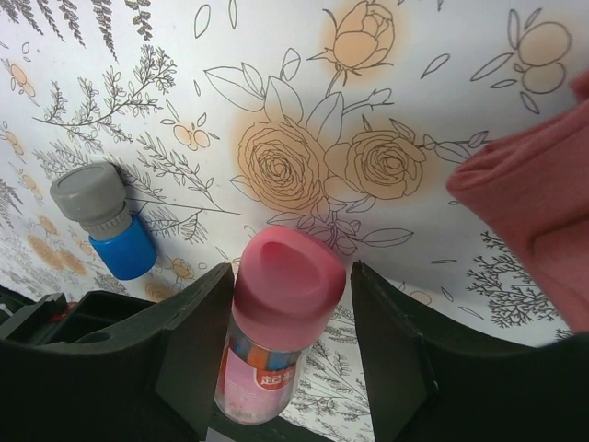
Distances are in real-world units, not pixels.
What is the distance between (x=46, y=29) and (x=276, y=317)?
158 millimetres

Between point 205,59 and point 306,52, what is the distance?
0.040 m

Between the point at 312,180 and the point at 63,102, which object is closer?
the point at 312,180

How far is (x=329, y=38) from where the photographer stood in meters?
0.105

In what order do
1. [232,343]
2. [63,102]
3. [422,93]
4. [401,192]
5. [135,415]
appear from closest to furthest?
[135,415] → [422,93] → [401,192] → [232,343] → [63,102]

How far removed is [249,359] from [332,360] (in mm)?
69

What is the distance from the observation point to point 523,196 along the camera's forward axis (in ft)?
0.287

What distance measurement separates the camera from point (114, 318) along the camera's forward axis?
8.27 inches

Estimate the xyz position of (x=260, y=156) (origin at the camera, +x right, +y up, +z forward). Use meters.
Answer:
(-0.013, 0.027, 0.143)

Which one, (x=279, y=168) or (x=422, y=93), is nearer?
(x=422, y=93)

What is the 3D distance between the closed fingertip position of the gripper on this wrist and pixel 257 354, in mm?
39

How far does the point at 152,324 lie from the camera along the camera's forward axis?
0.084 metres

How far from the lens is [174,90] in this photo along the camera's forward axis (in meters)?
0.144

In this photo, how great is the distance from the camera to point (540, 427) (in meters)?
0.040

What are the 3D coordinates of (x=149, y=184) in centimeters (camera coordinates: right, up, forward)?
(-7.6, 2.1, 18.9)

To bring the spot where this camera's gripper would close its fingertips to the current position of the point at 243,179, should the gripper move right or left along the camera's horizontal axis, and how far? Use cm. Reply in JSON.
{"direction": "left", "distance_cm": 2.1}

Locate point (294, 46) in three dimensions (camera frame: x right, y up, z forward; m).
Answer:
(0.000, 0.055, 0.111)

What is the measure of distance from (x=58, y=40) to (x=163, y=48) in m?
0.061

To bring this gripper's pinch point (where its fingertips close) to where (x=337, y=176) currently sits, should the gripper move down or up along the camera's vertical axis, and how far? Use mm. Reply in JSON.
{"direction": "up", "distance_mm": 37}

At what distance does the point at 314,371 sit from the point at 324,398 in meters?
0.030

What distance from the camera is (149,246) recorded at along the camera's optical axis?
0.714ft

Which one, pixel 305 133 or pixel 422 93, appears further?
pixel 305 133

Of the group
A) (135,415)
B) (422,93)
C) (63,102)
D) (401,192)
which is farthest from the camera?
(63,102)

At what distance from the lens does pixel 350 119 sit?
0.117 meters

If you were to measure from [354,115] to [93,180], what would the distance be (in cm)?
13.3

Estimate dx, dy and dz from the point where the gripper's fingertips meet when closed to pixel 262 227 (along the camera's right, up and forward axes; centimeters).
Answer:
(-1.4, 1.8, 1.9)

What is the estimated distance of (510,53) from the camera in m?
0.088
